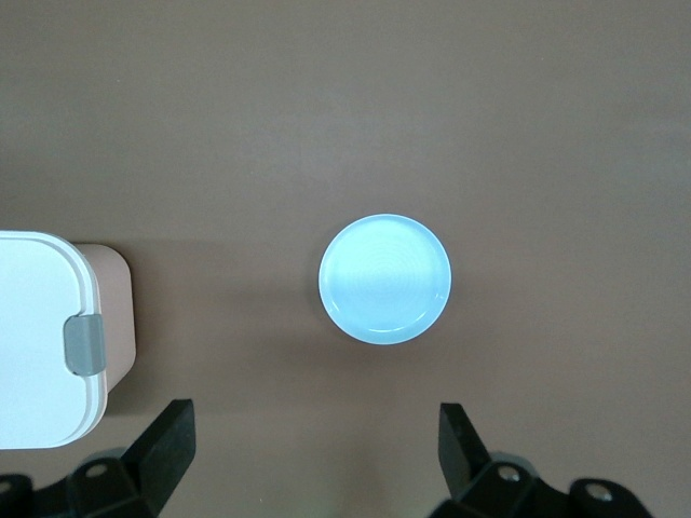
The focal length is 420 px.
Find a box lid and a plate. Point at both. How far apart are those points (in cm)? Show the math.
Box lid: at (54, 393), depth ≈ 45.2 cm
Plate: at (384, 270), depth ≈ 59.0 cm
Offset in the image plane ≈ 39.5 cm
Depth offset = 59.0 - 45.2 = 13.8 cm
Straight-line distance = √(offset in the image plane² + depth offset²) = √(39.5² + 13.8²) = 41.8 cm
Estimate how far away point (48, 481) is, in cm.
62.2
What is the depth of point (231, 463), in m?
0.626
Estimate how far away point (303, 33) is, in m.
0.547
